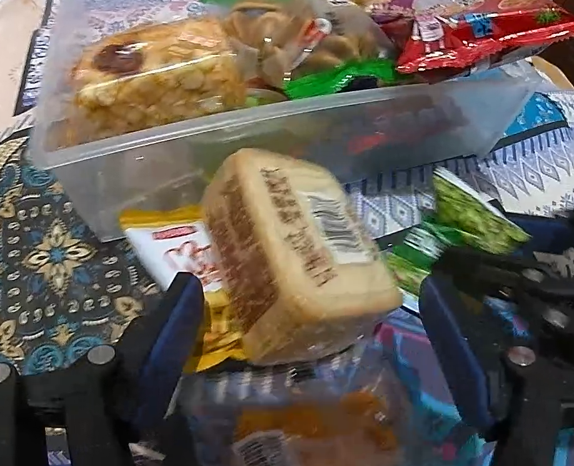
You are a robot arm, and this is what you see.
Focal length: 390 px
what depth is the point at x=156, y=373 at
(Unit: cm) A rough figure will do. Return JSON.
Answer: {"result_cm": 8}
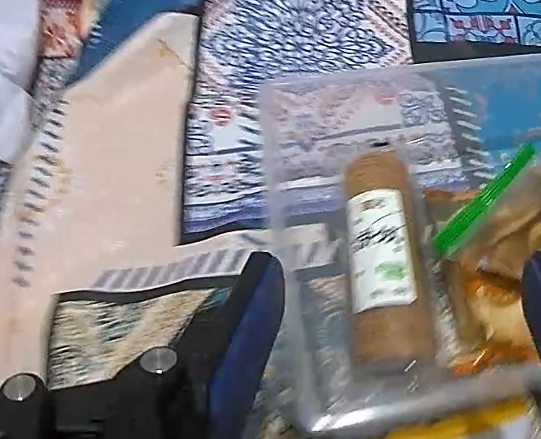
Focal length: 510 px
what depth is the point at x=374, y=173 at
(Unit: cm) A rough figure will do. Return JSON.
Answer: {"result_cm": 24}
